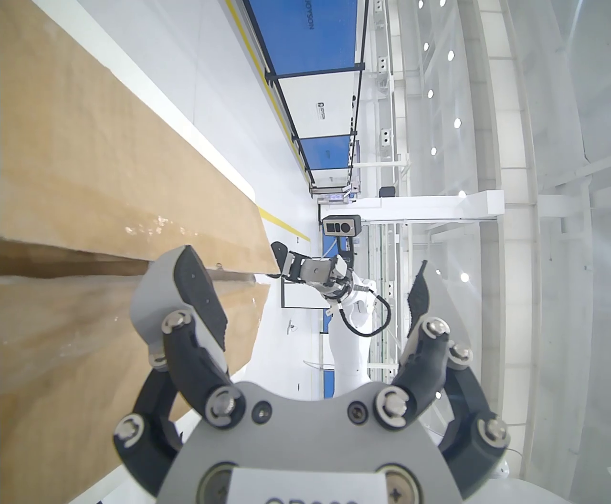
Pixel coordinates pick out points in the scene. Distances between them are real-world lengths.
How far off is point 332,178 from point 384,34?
3495mm

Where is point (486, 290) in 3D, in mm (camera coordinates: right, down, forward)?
(3790, 818, 4761)

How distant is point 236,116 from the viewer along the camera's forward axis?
1.960 m

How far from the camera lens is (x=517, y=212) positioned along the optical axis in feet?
13.637

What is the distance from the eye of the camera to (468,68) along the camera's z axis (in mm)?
4377

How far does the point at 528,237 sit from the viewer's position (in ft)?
13.565

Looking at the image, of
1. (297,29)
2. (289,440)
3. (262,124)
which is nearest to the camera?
(289,440)

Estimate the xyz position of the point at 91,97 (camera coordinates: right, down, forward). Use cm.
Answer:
(-11.9, -8.4, 11.4)

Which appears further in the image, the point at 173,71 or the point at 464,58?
the point at 464,58

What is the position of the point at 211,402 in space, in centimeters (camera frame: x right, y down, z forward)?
(-2.6, 4.0, 5.9)

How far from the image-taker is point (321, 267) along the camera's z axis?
1.241 feet

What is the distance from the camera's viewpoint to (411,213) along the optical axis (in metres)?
5.093

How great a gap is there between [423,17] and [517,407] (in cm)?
903.8

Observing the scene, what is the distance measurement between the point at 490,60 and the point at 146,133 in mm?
6221

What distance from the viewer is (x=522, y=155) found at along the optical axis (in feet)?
12.912

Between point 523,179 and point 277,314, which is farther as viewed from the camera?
point 523,179

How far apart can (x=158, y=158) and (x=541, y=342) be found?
6.146 metres

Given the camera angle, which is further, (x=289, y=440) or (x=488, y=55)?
(x=488, y=55)

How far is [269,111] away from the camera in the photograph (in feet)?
9.255

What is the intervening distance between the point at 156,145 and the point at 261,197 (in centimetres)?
257.4

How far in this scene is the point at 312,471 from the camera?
0.155 feet

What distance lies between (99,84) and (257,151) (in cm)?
259.3

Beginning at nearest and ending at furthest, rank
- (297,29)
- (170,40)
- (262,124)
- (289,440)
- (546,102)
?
1. (289,440)
2. (170,40)
3. (297,29)
4. (262,124)
5. (546,102)
